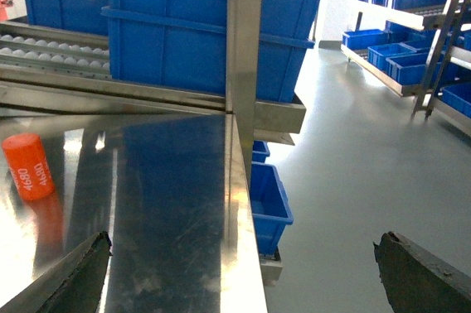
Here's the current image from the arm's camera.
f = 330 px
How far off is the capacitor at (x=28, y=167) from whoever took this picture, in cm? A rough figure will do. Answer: About 44 cm
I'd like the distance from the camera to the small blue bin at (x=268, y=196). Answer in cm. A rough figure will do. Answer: About 134 cm
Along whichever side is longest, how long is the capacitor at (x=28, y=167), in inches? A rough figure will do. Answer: About 4 in
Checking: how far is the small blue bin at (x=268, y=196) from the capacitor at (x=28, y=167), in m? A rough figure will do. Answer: About 1.02 m
